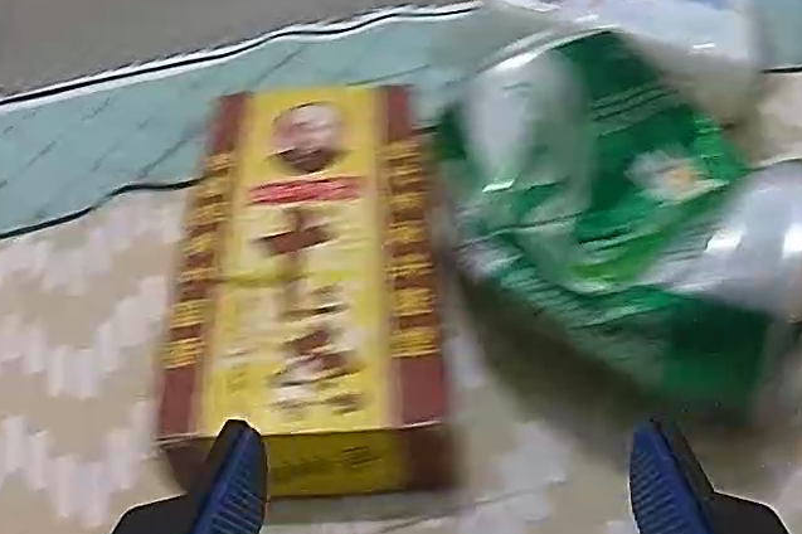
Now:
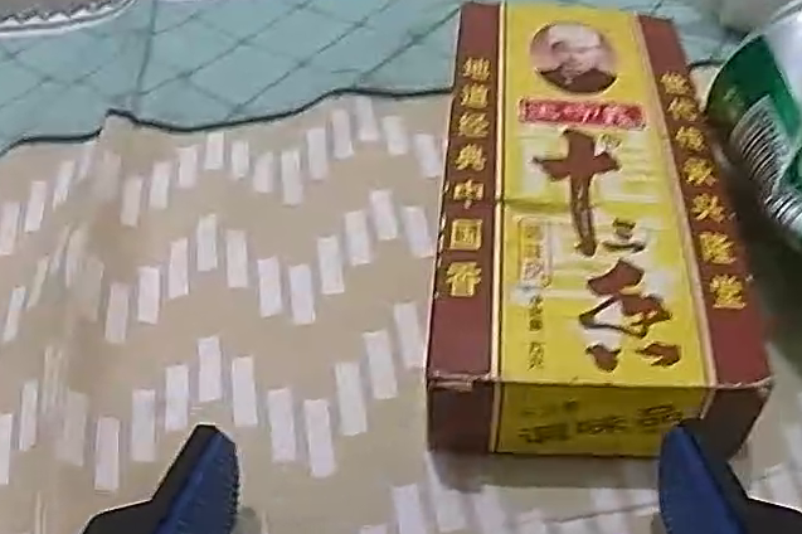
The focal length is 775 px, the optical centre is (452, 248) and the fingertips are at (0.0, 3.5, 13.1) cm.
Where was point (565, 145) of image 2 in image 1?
[287, 222]
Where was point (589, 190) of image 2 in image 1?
[301, 262]
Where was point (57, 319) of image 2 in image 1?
out of view
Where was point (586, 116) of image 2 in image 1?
[310, 193]
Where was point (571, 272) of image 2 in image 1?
[273, 337]
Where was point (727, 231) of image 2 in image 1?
[429, 284]
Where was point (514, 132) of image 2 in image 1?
[242, 216]
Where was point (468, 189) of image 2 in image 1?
[198, 272]
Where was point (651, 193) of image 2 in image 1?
[359, 258]
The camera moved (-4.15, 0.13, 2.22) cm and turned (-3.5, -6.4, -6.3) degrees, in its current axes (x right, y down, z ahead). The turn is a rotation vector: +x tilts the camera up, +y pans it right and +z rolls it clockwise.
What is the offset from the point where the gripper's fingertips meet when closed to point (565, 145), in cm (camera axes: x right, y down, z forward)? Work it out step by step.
In image 1: (287, 222)
Lens distortion: small
Without the rotation = (287, 222) rotated by (3.5, 6.4, 6.3) degrees = (381, 162)
Disparity in x = 381 - 565 = -184 px
Pixels from centre = 381 - 452 = -71 px
Depth = (focal length × move right - pixels from centre × move ahead) / disparity = (775 × (-4.15) - (-71) × 2.22) / (-184) = (-3216.25 - (-157.62)) / (-184) = -3058.63 / (-184) = 16.6 cm
Right of the camera = (x - centre x) × depth / focal length = (565 - 452) × 16.6 / 775 = 2.4 cm
Down from the camera = (y - centre y) × depth / focal length = (145 - 248) × 16.6 / 775 = -2.2 cm
From the fingertips = (right, down, depth) - fingertips = (2.4, -2.2, 16.6) - (0.0, 3.5, 13.1) = (2.4, -5.7, 3.5) cm
Between the fingers? no
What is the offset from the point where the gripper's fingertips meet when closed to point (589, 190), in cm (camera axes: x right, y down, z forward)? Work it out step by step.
In image 1: (301, 262)
Lens distortion: small
Without the rotation = (301, 262) rotated by (3.5, 6.4, 6.3) degrees = (391, 203)
Disparity in x = 391 - 589 = -198 px
Pixels from centre = 391 - 452 = -61 px
Depth = (focal length × move right - pixels from centre × move ahead) / disparity = (775 × (-4.15) - (-61) × 2.22) / (-198) = (-3216.25 - (-135.42)) / (-198) = -3080.83 / (-198) = 15.6 cm
Right of the camera = (x - centre x) × depth / focal length = (589 - 452) × 15.6 / 775 = 2.8 cm
Down from the camera = (y - centre y) × depth / focal length = (190 - 248) × 15.6 / 775 = -1.2 cm
From the fingertips = (right, down, depth) - fingertips = (2.8, -1.2, 15.6) - (0.0, 3.5, 13.1) = (2.8, -4.7, 2.5) cm
Between the fingers? no
